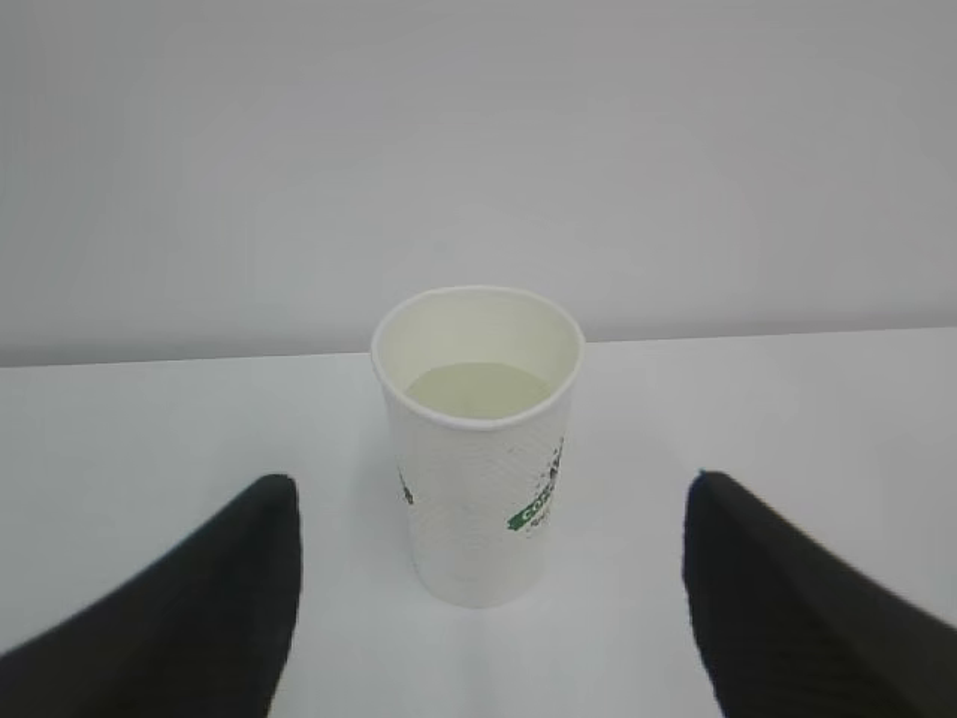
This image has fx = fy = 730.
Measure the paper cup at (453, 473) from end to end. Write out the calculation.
Physical size ≈ 13.1 cm
Endpoints: (432, 592), (488, 288)
Size in pixels = √((488 - 432)² + (592 - 288)²) = 309 px
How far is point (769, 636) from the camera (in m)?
0.089
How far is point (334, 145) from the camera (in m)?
0.411
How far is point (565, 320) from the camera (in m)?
0.285
